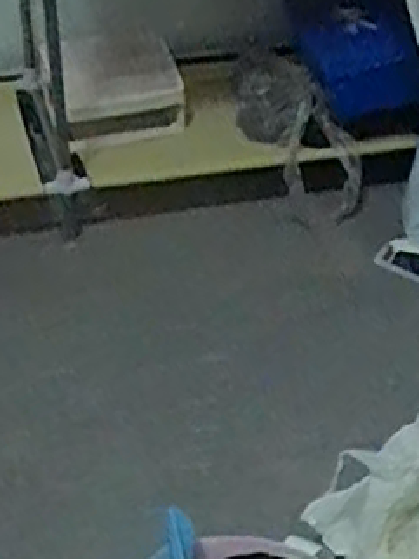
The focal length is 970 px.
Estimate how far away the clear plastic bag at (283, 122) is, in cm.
164.2
